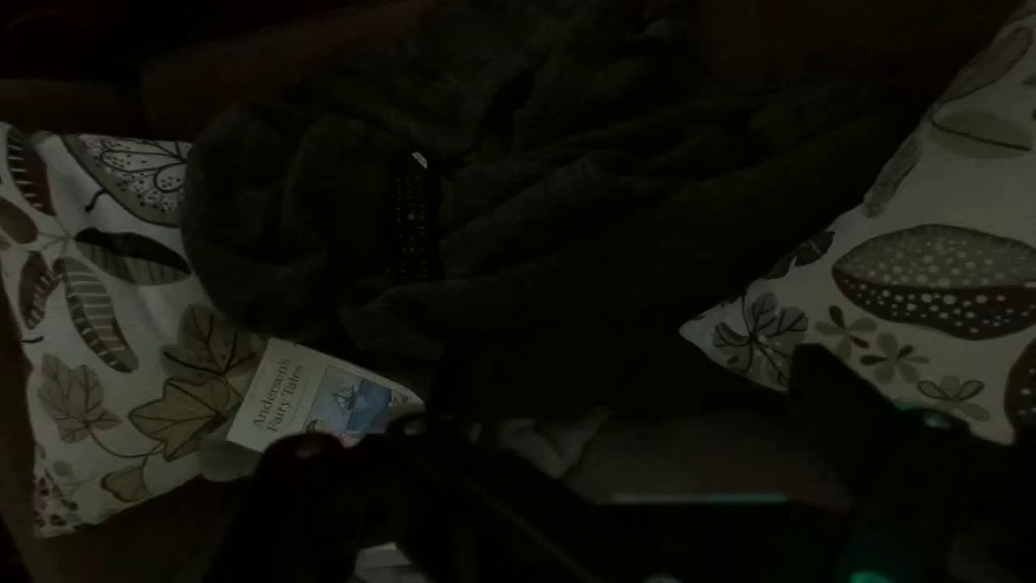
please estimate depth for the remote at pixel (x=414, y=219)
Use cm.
approximately 67.9 cm
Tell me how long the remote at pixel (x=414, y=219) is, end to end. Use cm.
approximately 14.9 cm
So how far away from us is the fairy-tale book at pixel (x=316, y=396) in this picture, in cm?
approximately 65.9 cm
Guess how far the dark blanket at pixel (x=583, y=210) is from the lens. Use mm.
approximately 613 mm
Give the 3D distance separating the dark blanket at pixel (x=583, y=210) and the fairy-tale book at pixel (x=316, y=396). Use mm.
approximately 355 mm
